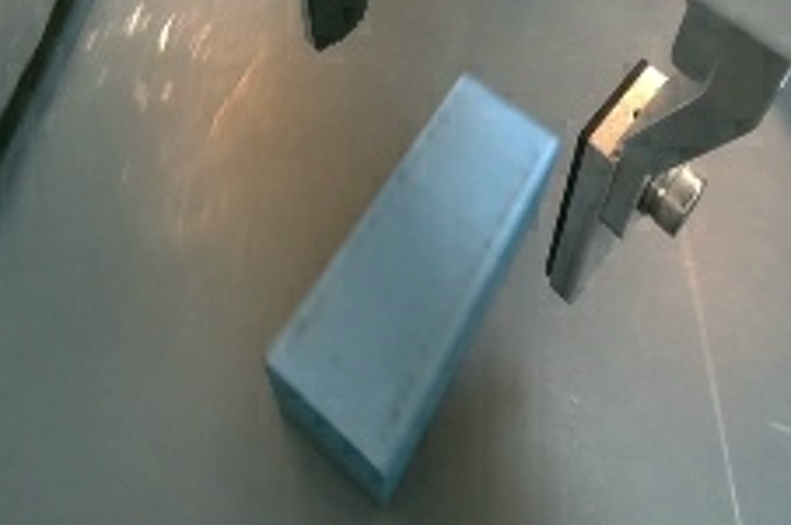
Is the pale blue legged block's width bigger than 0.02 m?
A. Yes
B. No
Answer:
A. Yes
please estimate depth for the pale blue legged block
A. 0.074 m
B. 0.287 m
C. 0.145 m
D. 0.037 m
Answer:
C. 0.145 m
